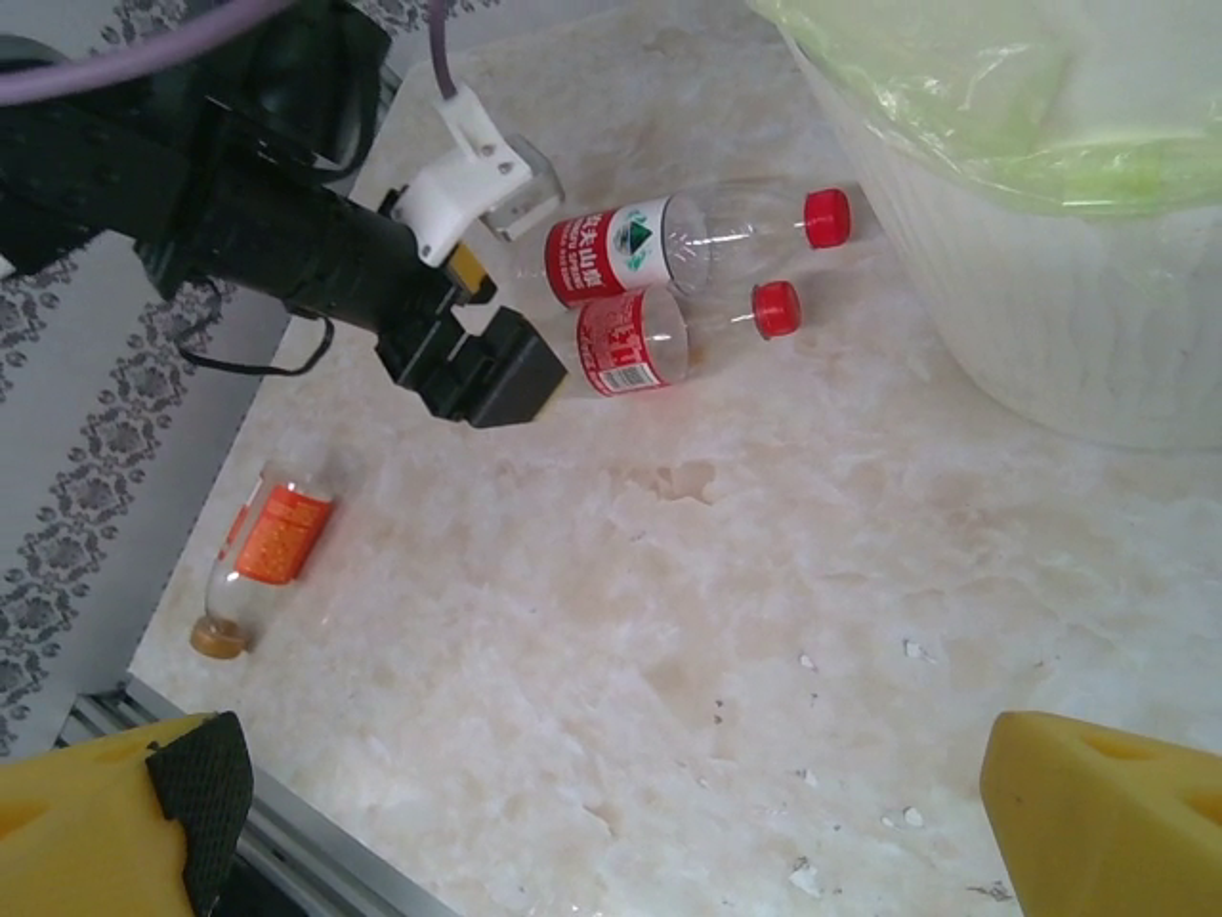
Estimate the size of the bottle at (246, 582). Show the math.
Real span ≈ 17.6 cm
Opposite edges: (207, 656), (310, 464)
Span in pixels = sqrt((310 - 207)^2 + (656 - 464)^2) = 218 px
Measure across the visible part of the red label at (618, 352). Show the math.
Real span ≈ 5.6 cm
Opposite edges: (606, 299), (628, 390)
Span in pixels = sqrt((628 - 606)^2 + (390 - 299)^2) = 94 px
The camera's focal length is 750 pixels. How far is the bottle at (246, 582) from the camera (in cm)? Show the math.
Depth = focal length * real span / span in pixels = 750 * 17.6 / 218 = 60.6 cm
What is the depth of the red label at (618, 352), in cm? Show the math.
Depth = focal length * real span / span in pixels = 750 * 5.6 / 94 = 44.7 cm
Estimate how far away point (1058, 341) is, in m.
0.264
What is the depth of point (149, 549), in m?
0.754
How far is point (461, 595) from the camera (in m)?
0.512
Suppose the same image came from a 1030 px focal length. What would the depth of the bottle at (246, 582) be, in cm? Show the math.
Depth = focal length * real span / span in pixels = 1030 * 17.6 / 218 = 83.2 cm
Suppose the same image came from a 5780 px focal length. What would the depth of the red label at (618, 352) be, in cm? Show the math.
Depth = focal length * real span / span in pixels = 5780 * 5.6 / 94 = 344.3 cm
